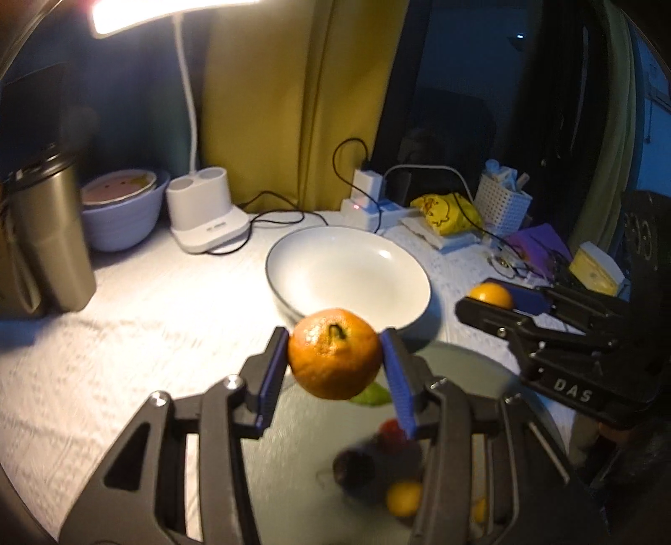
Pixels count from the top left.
(1) If someone accidentally deleted half the image and the desk lamp survived, which half went, right or left?
Solution: right
(2) To correct an aim that landed on the smooth round orange at (334, 354) when the desk lamp was the target, which way in the image should it move, right or left?
Solution: left
(3) Would the green leaf need a longer hook than the smooth round orange at (334, 354) to pull it in to the camera?
Solution: yes
(4) To focus on the green leaf instead of the smooth round orange at (334, 354), should a photographer set the lens farther or nearer?
Solution: farther
